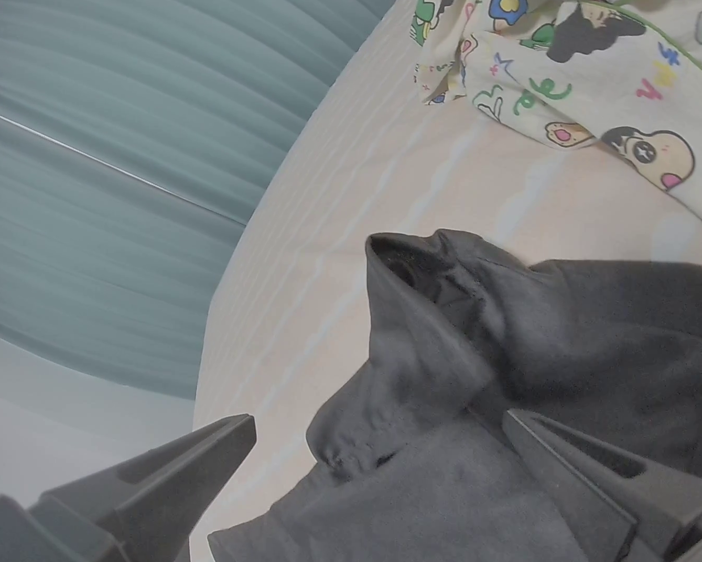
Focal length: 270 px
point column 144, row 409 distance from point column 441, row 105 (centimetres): 244.8
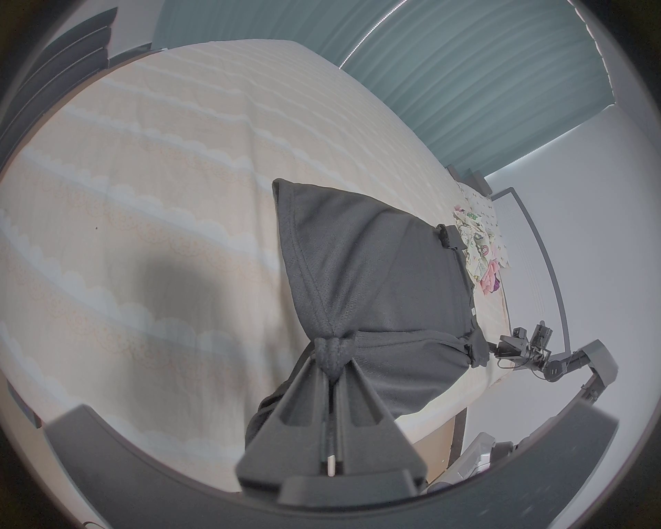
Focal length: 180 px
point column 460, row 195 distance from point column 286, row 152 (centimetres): 136.1
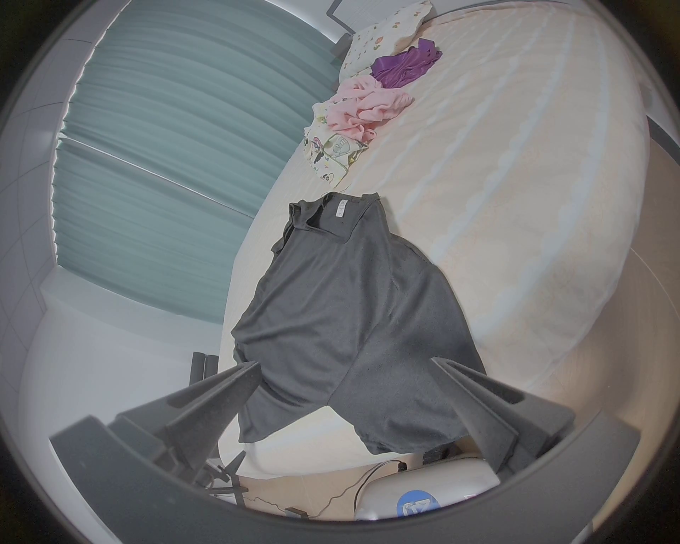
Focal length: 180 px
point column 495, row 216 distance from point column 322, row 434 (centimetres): 30.1
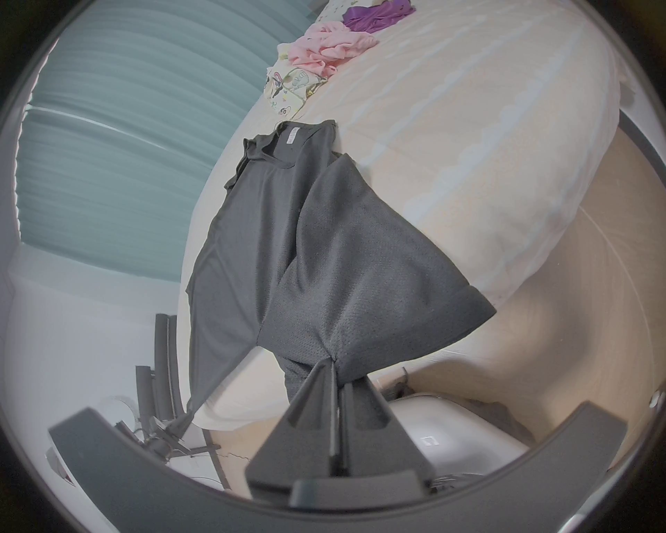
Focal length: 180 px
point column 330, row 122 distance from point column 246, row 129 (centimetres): 71.7
